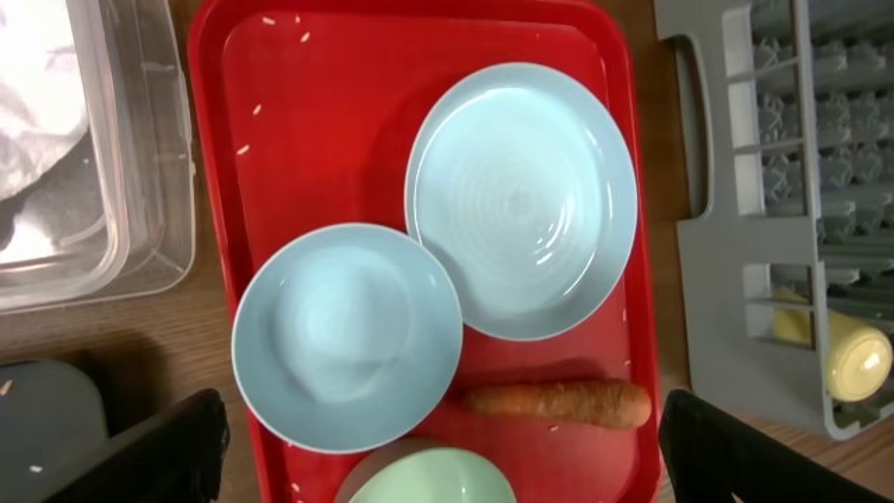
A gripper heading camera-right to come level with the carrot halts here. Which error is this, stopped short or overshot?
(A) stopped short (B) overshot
(A)
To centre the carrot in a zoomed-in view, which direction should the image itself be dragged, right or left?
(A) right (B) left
(B)
